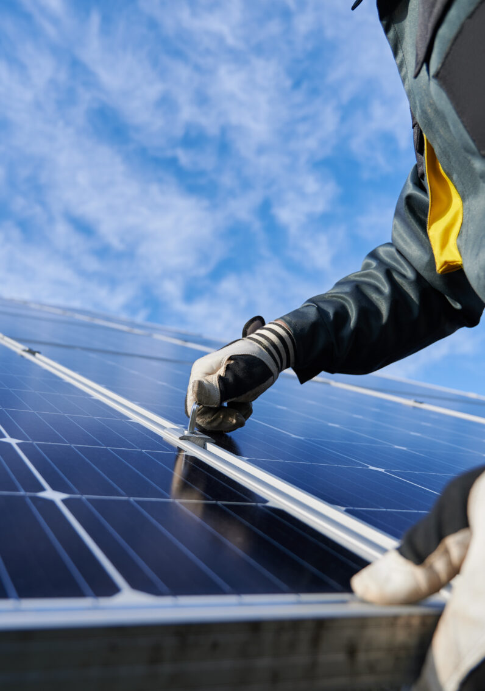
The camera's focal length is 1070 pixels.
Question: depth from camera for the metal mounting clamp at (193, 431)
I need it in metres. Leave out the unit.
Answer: 1.34

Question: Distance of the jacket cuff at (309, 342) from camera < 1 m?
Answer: no

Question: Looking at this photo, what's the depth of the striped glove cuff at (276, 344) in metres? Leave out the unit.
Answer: 1.41

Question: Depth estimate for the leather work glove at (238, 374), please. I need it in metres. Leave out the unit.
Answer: 1.40

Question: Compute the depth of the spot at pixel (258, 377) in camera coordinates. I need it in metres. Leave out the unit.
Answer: 1.41

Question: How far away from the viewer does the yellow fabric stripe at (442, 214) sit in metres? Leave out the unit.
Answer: 1.35

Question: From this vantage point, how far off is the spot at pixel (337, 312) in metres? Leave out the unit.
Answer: 1.46

